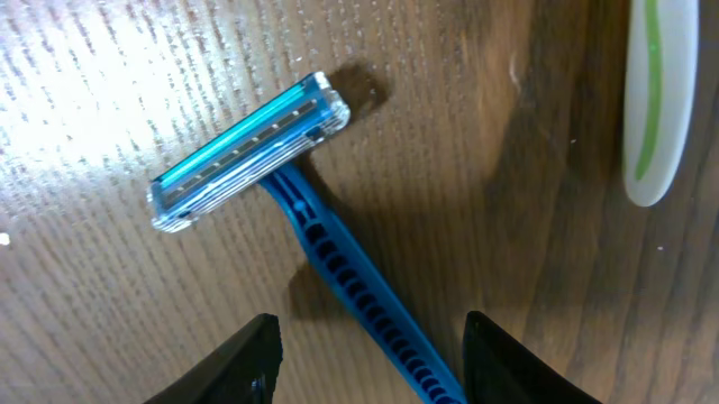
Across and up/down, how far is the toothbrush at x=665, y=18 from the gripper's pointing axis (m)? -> right by 0.060 m, then up by 0.073 m
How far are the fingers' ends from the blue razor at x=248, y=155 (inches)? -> ~2.1 in
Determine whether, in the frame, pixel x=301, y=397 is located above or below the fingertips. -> below
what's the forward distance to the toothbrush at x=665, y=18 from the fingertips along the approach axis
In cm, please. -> ~0.9 cm
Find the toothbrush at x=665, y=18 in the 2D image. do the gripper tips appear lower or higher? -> lower
